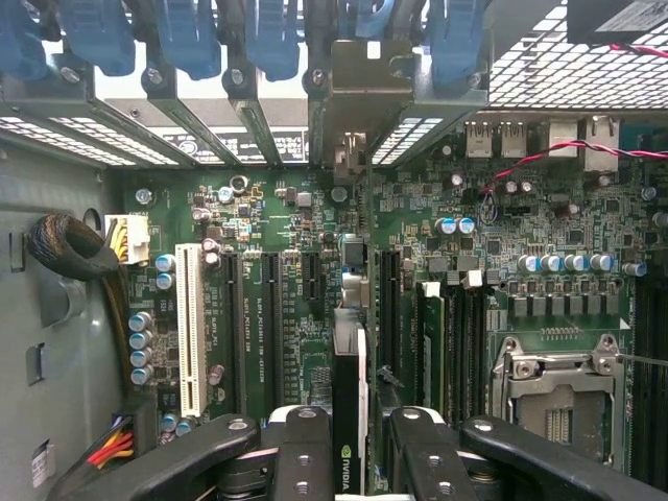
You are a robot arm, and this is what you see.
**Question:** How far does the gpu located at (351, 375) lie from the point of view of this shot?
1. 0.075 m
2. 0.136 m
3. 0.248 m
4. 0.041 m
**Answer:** 2

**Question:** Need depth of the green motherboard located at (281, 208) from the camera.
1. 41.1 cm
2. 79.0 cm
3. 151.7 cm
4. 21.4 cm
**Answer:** 4

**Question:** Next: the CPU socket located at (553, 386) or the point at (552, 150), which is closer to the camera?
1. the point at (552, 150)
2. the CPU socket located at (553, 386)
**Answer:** 1

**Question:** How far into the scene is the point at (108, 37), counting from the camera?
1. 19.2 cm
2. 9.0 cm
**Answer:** 2

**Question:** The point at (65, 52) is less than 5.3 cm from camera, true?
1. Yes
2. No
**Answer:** 2

